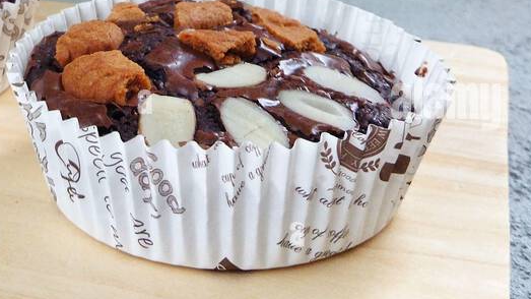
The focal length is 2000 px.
Question: Not the pixel distance, the real one: how far is the white paper baking cup located at column 244, row 175 from the chocolate brownie located at column 211, row 75? Use inches. Just the number.
Answer: 1.6

